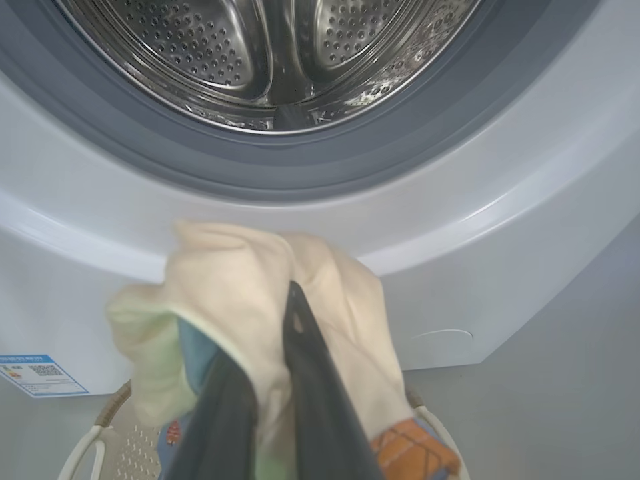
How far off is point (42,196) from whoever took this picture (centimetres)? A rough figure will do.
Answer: 19 cm.
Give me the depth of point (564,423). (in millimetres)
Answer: 455 mm.
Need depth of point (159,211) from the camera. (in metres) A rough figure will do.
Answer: 0.22 m.
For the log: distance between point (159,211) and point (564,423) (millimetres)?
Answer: 557 mm.
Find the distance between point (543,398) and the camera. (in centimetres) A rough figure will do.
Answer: 48 cm.
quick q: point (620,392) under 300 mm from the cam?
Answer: No.
